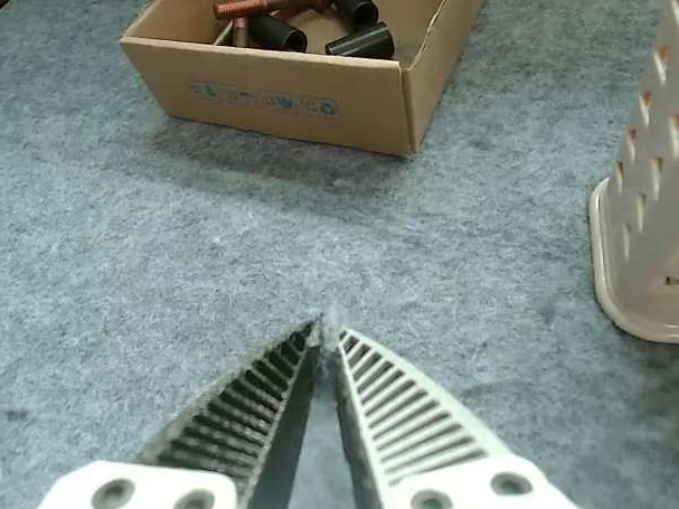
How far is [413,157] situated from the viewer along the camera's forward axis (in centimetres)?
23.8

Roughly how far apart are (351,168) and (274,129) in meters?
0.049

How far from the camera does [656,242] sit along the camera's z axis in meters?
0.143

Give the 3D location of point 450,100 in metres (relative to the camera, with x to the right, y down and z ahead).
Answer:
(0.055, -0.077, 0.253)

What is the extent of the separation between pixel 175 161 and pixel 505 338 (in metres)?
0.189

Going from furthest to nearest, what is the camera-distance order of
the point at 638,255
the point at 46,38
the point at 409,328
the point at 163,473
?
the point at 46,38 → the point at 409,328 → the point at 638,255 → the point at 163,473

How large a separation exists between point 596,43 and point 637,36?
19 millimetres

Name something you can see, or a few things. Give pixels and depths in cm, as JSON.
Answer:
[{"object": "basket", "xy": [658, 207], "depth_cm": 13.8}, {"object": "cardboard box", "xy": [310, 59], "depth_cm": 20.8}]

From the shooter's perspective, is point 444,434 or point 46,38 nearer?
point 444,434

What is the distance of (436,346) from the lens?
18.6cm

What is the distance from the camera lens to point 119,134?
292 mm

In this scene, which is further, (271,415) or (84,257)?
(84,257)

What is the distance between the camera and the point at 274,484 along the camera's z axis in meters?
0.093

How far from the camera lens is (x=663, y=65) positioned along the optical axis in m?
0.134

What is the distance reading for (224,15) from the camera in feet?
0.932

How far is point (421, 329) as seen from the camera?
0.191 metres

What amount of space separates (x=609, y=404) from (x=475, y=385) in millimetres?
42

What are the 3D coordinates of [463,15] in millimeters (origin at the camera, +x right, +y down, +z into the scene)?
(61, -118, 249)
